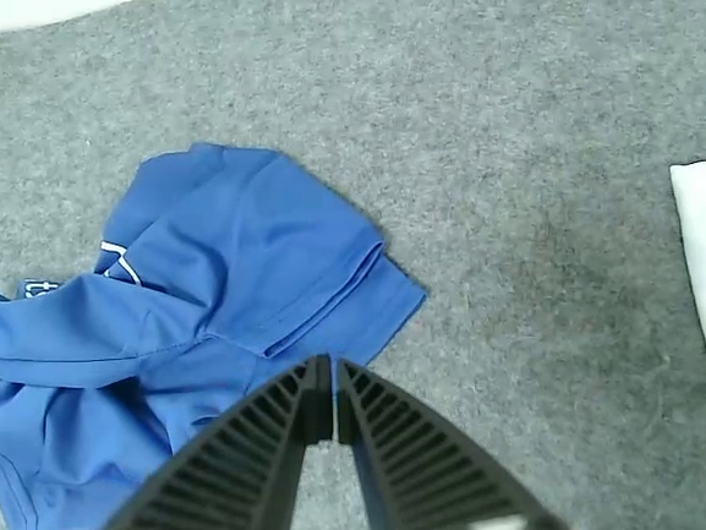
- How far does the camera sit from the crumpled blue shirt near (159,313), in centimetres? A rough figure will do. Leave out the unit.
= 34
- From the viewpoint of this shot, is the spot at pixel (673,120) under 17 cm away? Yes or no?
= no
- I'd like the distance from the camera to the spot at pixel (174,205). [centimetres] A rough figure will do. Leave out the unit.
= 36
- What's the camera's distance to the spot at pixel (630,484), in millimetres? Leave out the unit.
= 277
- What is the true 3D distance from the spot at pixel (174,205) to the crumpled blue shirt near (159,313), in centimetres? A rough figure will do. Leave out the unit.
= 7
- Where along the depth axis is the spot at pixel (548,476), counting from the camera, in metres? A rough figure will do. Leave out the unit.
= 0.29
